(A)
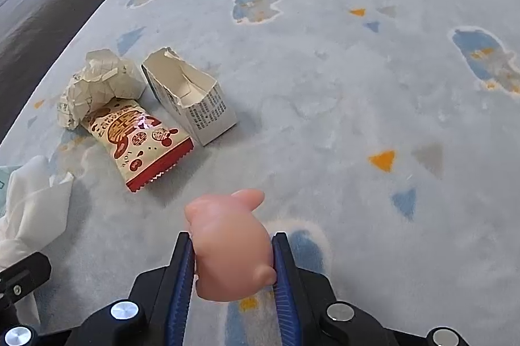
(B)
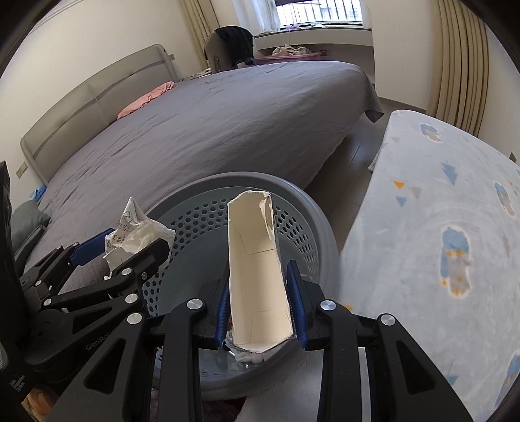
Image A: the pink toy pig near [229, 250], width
About 0.9 inches
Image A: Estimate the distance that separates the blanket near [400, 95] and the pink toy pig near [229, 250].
About 6.7 inches
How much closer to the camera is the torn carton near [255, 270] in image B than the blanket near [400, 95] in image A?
4.6 inches
